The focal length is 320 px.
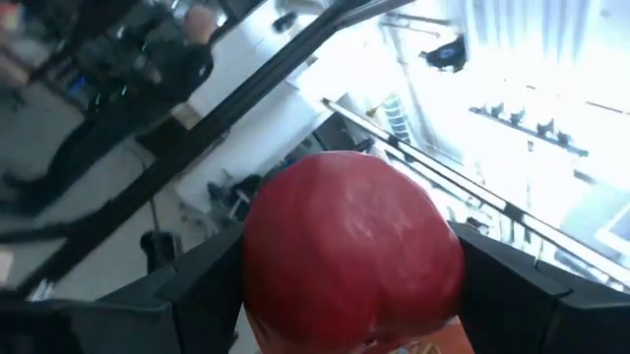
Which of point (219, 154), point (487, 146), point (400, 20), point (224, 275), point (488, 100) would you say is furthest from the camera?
point (219, 154)

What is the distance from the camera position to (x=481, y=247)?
0.083 meters

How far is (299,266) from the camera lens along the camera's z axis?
0.077m

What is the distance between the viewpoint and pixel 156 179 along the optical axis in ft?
1.874

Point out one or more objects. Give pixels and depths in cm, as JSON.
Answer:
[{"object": "apple", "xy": [350, 250], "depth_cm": 7.5}]

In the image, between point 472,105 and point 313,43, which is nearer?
point 313,43

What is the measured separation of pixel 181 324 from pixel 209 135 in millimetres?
555

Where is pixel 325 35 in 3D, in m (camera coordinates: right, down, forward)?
(0.015, -0.275, 0.603)

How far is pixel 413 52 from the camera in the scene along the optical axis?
3113 mm

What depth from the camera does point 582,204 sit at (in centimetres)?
219.4

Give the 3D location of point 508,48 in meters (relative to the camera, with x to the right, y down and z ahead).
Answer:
(1.065, -0.737, 1.760)

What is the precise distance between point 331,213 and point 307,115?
4570 millimetres

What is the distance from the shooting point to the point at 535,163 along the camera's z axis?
87.87 inches

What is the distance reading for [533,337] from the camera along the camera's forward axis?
0.065 m

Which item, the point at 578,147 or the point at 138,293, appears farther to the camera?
the point at 578,147

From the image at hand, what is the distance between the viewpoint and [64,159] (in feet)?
7.107

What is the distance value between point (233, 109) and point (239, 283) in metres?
0.528

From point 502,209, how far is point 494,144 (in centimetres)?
62.7
